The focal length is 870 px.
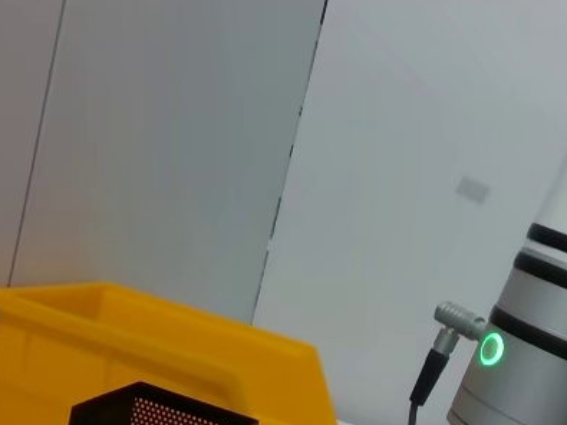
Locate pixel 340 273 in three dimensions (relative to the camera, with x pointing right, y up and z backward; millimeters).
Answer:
(62, -66, -942)

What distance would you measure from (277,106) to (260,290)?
20.7 cm

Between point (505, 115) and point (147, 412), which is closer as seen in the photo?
point (147, 412)

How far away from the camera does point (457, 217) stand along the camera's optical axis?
90.5 centimetres

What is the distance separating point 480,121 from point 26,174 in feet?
1.612

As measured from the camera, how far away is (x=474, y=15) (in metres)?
0.906

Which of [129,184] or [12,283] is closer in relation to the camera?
[12,283]

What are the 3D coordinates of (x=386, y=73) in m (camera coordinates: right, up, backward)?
(0.108, 0.145, -0.934)

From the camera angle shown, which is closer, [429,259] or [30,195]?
[30,195]

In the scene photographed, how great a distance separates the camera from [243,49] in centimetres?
81.7

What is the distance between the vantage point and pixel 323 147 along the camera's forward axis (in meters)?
0.953

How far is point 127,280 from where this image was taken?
72.7cm

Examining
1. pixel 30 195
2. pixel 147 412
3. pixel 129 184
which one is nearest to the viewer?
pixel 147 412

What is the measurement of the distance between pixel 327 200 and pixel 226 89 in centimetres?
20.3

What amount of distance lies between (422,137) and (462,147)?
4.2cm

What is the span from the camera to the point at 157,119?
0.714 meters

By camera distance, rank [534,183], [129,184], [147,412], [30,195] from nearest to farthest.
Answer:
[147,412] < [30,195] < [129,184] < [534,183]

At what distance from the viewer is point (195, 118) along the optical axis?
76.7 cm

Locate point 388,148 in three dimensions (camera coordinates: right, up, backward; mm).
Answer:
(110, 67, -930)

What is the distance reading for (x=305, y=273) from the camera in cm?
95.5

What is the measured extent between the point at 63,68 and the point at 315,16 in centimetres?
40.2

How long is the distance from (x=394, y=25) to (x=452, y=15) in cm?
6.0

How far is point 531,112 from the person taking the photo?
34.84 inches
